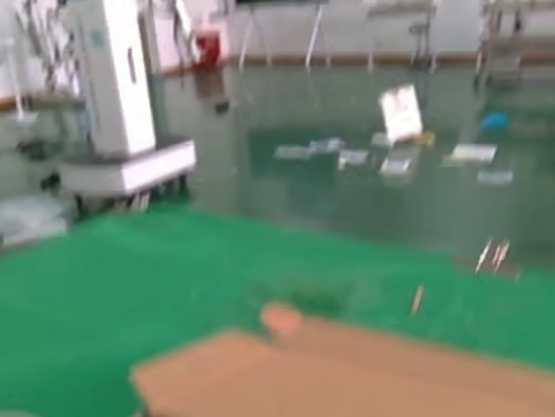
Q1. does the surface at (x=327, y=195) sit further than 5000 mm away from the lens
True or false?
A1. False

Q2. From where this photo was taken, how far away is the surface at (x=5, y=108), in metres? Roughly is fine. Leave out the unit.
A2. 6.19

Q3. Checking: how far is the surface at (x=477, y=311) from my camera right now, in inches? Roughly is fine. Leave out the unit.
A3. 21

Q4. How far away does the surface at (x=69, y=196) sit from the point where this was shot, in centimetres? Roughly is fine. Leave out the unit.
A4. 322

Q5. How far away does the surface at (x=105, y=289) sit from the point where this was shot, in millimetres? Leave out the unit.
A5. 635

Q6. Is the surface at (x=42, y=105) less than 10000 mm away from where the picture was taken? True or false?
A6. True

